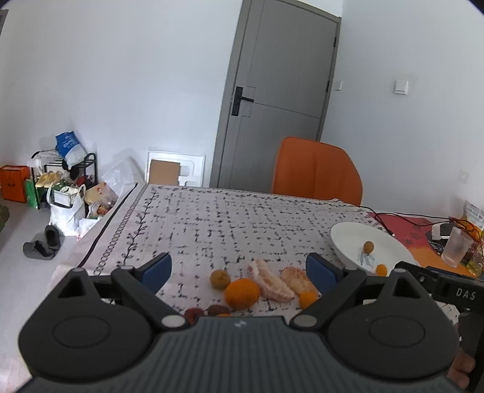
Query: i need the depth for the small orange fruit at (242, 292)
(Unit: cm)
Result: 24.8
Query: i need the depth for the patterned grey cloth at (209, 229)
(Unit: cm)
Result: 41.4
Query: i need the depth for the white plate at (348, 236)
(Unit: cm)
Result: 44.5
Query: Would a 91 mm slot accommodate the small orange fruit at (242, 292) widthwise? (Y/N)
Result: Y
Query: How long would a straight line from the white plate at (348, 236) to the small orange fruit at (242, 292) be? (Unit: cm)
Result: 30.5
